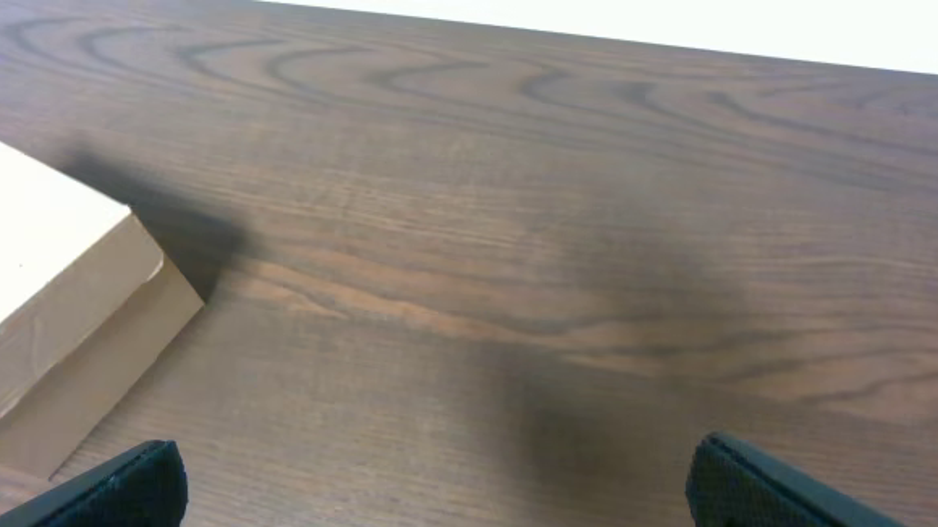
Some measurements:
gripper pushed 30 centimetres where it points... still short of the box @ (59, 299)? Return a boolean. false
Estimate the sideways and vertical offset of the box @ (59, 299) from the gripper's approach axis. The gripper should go 18.1 centimetres left and 3.7 centimetres down.
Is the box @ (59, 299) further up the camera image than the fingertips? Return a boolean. True.
